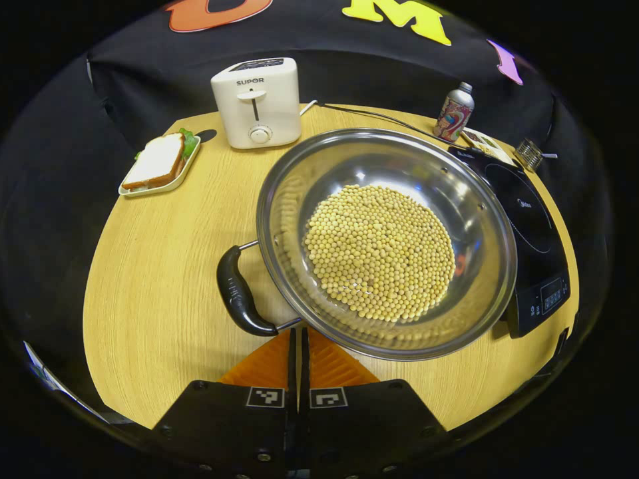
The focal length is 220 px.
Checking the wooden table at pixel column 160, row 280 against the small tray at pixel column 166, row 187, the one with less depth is the wooden table.
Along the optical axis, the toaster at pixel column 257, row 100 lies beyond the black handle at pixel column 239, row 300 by 3 inches.
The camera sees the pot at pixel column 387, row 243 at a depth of 9 inches.
